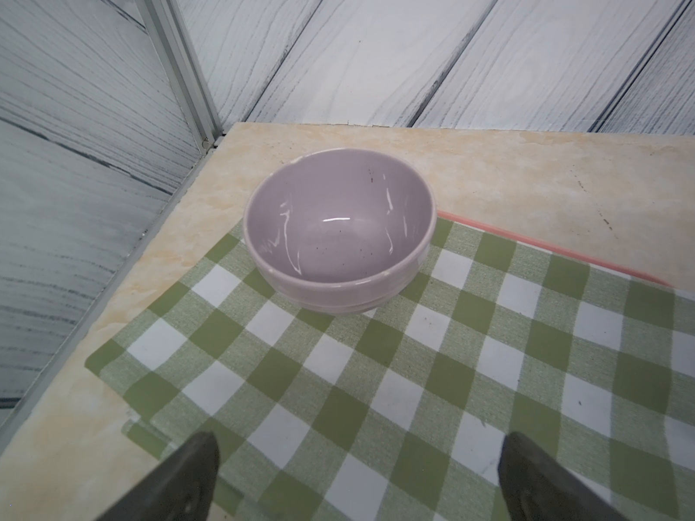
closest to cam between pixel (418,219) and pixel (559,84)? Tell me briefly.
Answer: It looks like pixel (418,219) is nearer.
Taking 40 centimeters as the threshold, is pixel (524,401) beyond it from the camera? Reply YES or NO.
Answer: NO
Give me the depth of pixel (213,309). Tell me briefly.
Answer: Around 19.8 centimeters.
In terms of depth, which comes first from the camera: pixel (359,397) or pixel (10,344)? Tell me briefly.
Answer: Pixel (359,397) is closer to the camera.
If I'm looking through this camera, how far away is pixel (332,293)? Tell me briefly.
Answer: It's 14.5 centimeters away.
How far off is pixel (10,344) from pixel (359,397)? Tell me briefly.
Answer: 26.2 centimeters
